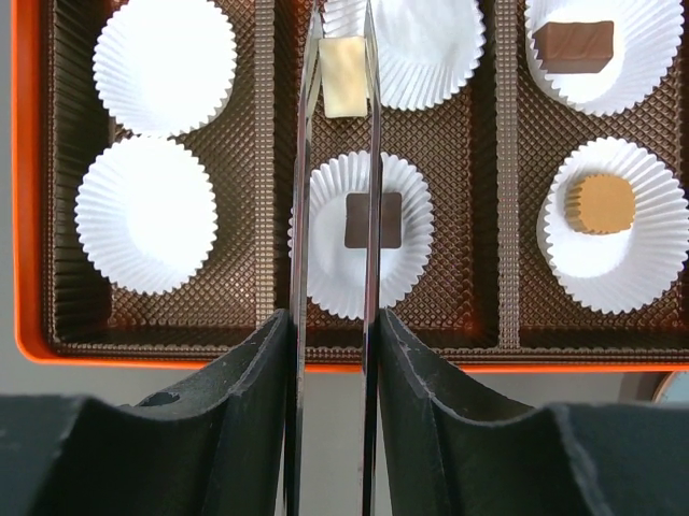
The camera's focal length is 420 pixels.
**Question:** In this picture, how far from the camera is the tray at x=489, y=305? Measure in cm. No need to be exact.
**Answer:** Maybe 19cm.

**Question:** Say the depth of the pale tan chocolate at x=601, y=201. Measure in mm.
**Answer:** About 195mm.

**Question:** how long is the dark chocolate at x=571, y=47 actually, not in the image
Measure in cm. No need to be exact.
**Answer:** 4cm or so.

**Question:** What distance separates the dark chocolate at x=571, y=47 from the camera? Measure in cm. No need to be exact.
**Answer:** The dark chocolate at x=571, y=47 sits about 20cm away.

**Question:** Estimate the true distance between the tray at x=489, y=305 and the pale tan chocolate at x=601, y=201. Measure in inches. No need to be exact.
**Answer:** 3in or so.

